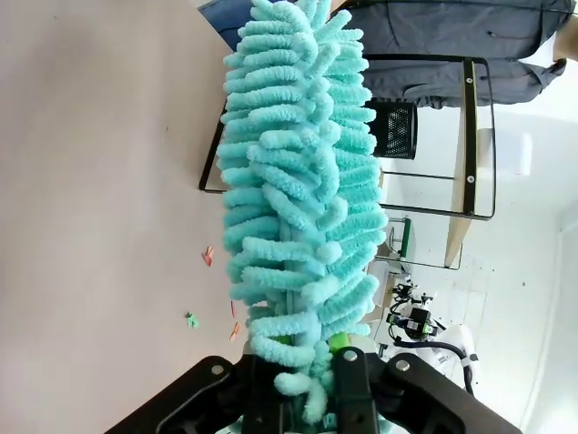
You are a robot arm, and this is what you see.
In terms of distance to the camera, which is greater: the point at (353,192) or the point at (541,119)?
The point at (541,119)

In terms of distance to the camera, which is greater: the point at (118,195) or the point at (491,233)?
The point at (491,233)

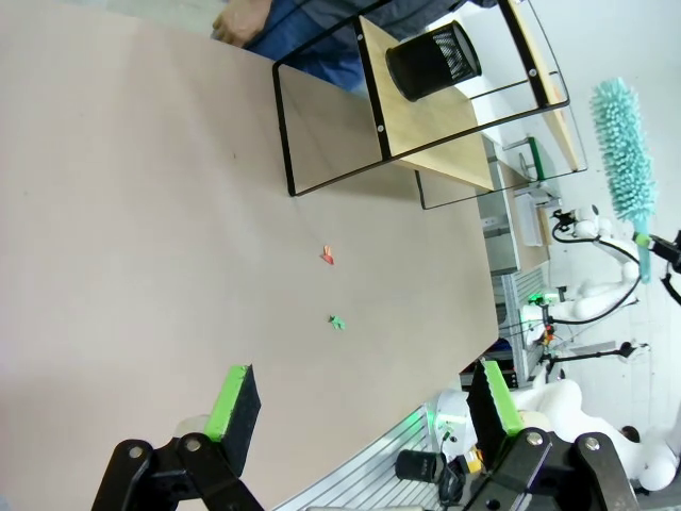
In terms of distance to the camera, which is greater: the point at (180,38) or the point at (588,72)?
The point at (588,72)

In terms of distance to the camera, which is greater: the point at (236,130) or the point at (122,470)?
The point at (236,130)

